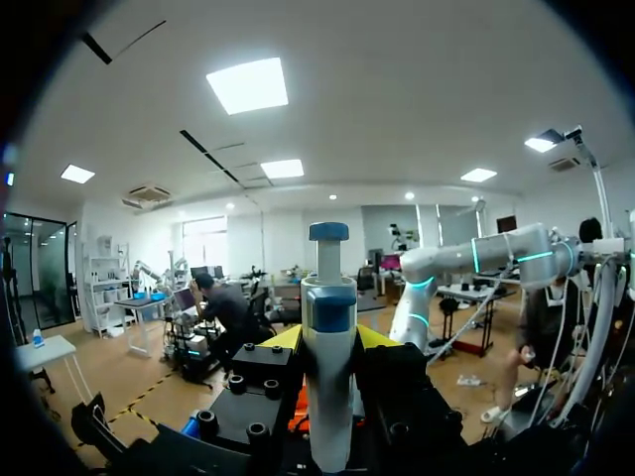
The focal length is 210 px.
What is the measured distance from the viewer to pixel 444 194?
15.068 feet

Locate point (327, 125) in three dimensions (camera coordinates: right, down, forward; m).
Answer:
(0.004, -1.348, 2.031)

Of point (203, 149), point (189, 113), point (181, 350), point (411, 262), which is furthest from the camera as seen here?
point (203, 149)

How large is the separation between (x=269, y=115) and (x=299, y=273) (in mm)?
3115

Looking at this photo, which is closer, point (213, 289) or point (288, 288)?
point (213, 289)

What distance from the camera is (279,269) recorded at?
521.6 centimetres

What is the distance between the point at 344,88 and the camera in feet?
4.689

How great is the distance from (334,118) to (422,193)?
3441 mm

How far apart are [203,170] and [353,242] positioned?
396.8cm

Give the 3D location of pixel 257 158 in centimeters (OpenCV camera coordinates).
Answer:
(-96.0, -123.7, 259.0)

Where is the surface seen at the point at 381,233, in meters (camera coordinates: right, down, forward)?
(1.456, -0.398, 5.563)

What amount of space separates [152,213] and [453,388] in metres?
6.122

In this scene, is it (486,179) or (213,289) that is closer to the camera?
(213,289)

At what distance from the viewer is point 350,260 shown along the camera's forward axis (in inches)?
213.75

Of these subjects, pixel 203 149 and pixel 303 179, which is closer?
pixel 203 149

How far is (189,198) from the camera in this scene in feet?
11.802

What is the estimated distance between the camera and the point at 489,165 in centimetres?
274.1

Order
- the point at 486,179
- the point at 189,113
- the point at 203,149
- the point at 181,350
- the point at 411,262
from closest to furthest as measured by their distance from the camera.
the point at 411,262 < the point at 189,113 < the point at 181,350 < the point at 203,149 < the point at 486,179

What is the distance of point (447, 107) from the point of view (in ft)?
5.064

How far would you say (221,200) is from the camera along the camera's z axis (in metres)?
3.870

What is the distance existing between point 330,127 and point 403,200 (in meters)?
3.637

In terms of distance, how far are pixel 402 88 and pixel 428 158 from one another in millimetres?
1733

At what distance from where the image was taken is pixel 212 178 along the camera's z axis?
2.984 metres
